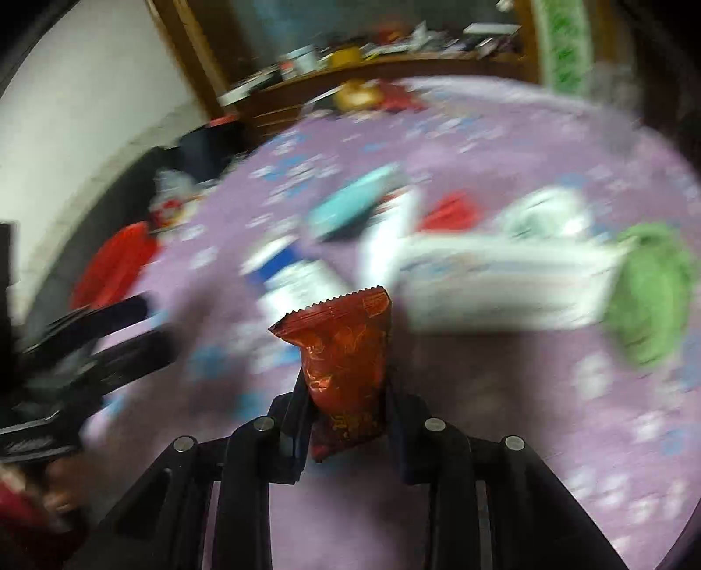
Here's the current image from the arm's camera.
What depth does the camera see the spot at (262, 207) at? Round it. ~29cm
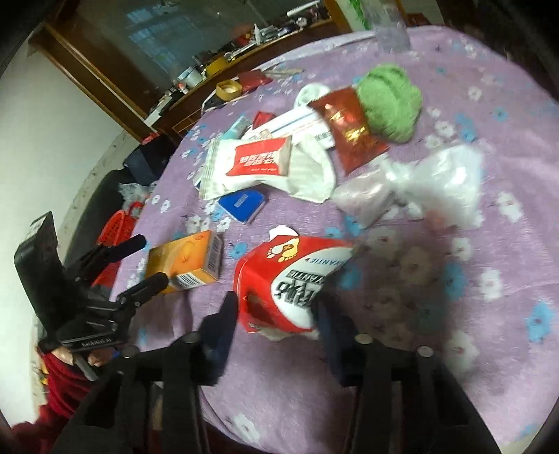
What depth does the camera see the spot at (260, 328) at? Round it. ~14cm
